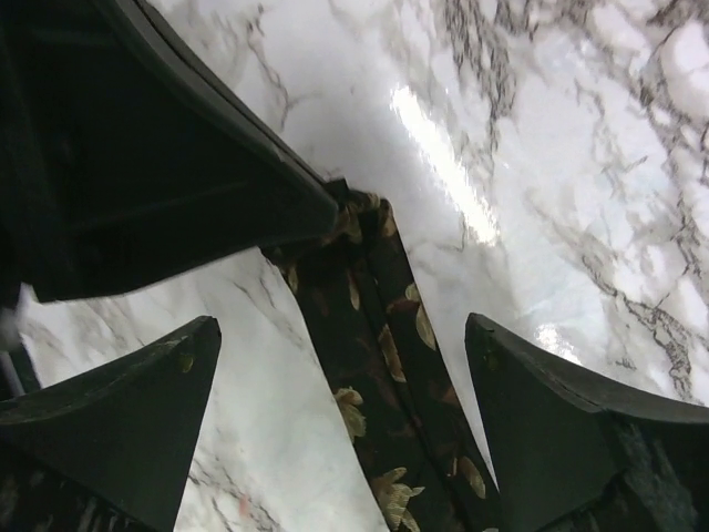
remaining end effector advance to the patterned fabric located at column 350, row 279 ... 45 mm
